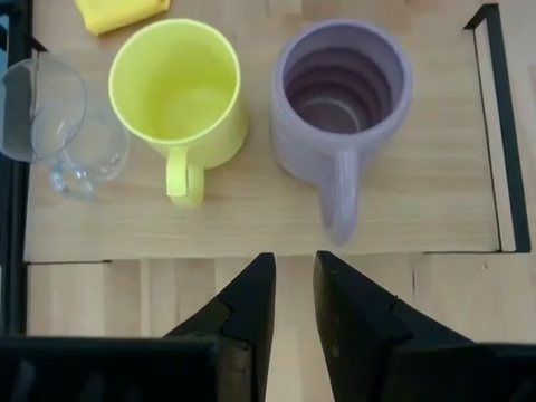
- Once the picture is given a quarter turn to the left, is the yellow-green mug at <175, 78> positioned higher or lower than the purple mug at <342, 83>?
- lower
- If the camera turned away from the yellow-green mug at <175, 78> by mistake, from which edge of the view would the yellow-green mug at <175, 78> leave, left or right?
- left
